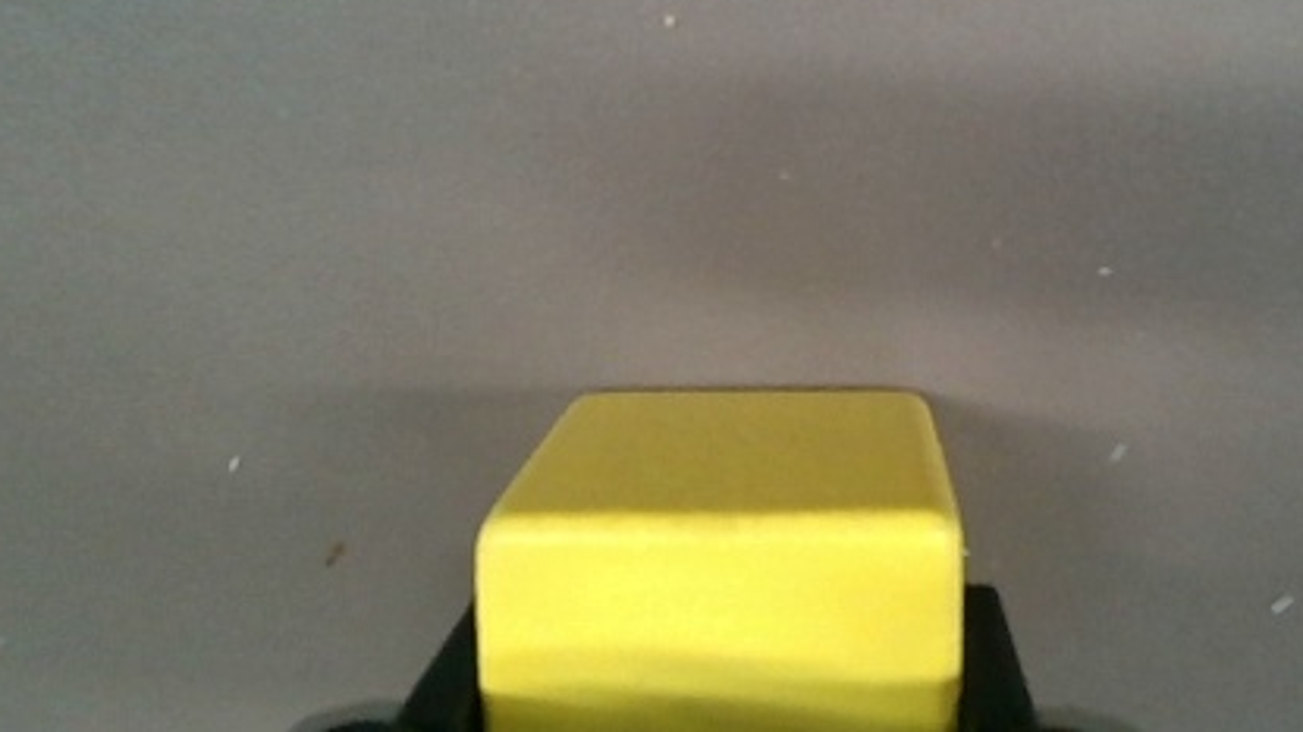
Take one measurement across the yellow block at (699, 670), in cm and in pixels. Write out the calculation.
Physical size ≈ 5.1 cm
Edge pixels: (481, 670), (959, 670)
Apparent size = 959 − 481 = 478 px
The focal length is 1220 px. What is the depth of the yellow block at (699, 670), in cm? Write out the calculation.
Distance = focal length × physical size ÷ apparent size = 1220 × 5.1 ÷ 478 = 13.0 cm
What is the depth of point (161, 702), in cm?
18.3
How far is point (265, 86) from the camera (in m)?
0.16
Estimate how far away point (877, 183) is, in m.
0.17
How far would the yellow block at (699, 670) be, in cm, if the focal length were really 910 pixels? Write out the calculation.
Distance = focal length × physical size ÷ apparent size = 910 × 5.1 ÷ 478 = 9.7 cm
